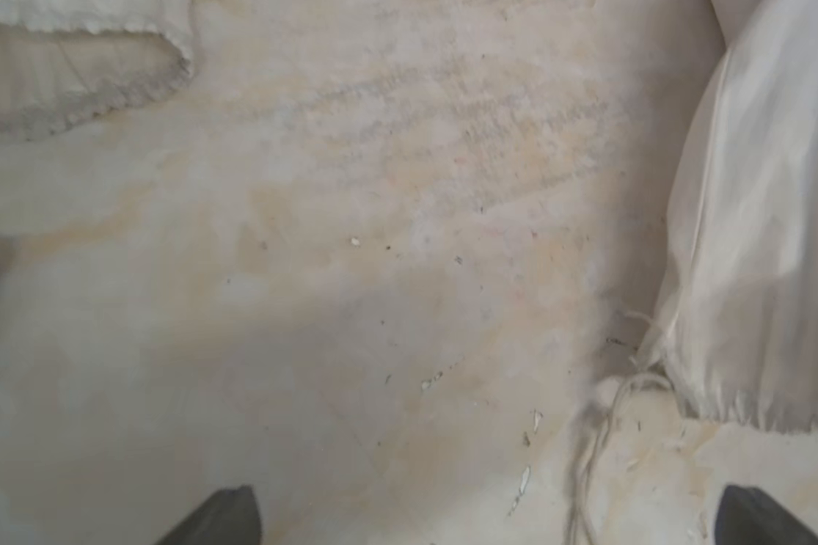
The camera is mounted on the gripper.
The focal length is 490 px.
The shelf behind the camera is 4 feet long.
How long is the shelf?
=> 4 feet
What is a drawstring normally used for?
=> Pulling fabric closed or tight
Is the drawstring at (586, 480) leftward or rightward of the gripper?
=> Right.
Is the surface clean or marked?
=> It is marked with stains, scuffs and small chips.
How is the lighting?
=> Soft and fairly dim
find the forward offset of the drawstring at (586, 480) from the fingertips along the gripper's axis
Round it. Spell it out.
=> Seven centimetres.
